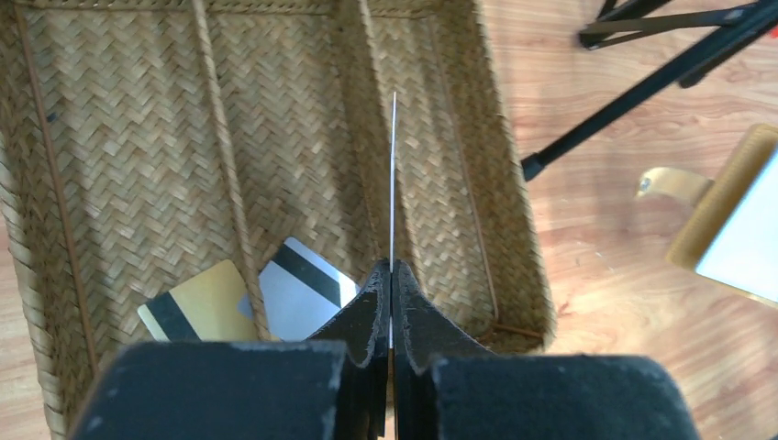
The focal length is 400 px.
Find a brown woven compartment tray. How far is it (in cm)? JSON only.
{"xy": [201, 109], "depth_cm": 23.4}
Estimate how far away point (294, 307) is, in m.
0.244
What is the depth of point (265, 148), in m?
0.247
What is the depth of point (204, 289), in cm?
22.4
